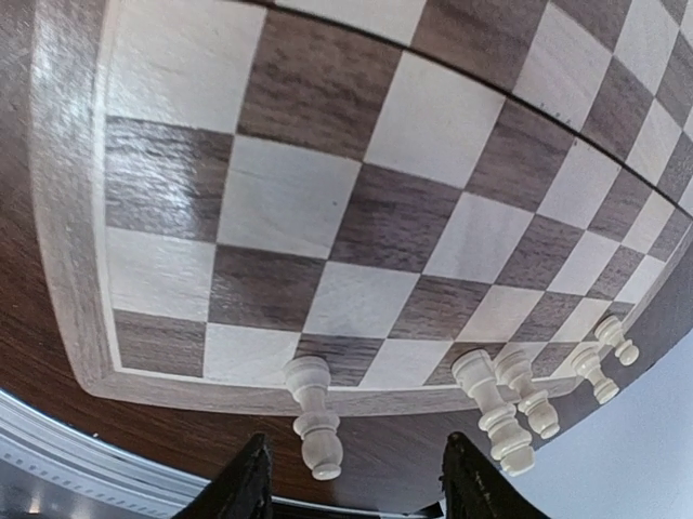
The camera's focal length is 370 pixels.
how far from the checkered wooden board at column 321, row 194 are the gripper tips right now
Measure in inches. A rough figure will do.
~3 in
I'm aiming for the cream-white pawn at column 306, row 373: left or right from here?
left
Would the gripper still be short of the cream-white pawn at column 306, row 373 after advancing 2 in in the direction it points?
no
